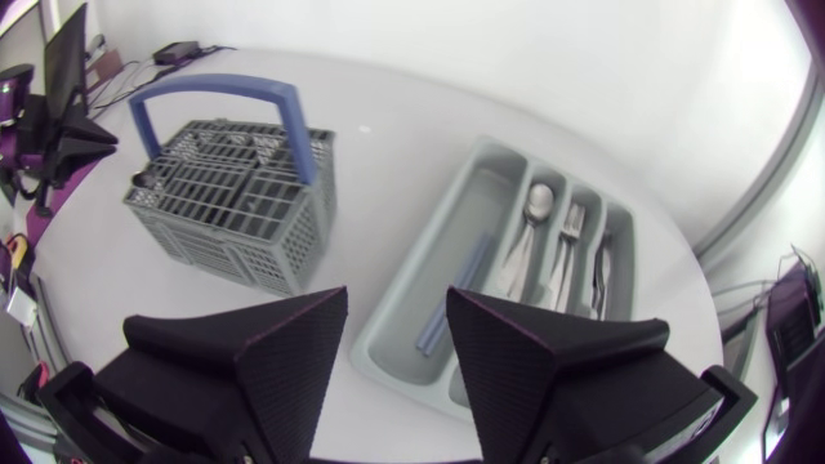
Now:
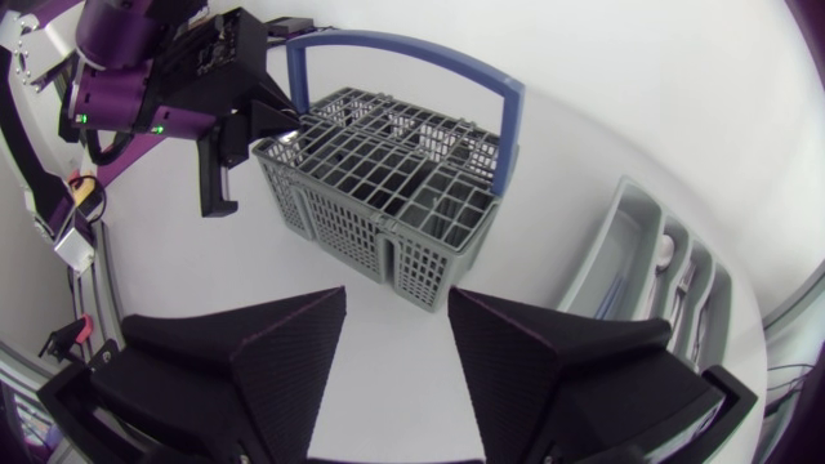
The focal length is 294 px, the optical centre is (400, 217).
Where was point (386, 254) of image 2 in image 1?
[236, 260]
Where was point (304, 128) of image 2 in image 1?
[158, 169]
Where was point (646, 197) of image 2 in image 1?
[509, 152]
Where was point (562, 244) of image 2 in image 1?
[419, 215]
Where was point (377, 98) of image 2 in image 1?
[214, 124]
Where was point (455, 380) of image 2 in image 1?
hidden
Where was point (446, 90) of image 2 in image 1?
[307, 93]
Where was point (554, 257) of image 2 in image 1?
[411, 229]
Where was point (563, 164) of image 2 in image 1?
[421, 138]
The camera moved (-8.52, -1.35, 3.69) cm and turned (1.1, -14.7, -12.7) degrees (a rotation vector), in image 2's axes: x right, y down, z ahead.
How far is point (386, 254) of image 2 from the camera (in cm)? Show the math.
Same point in image 1: (236, 260)
Lens distortion: too large to triangulate
Depth by eye ≈ 25.2 cm
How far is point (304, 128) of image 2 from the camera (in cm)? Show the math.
Same point in image 1: (158, 169)
Lens distortion: too large to triangulate
Depth by eye ≈ 27.7 cm
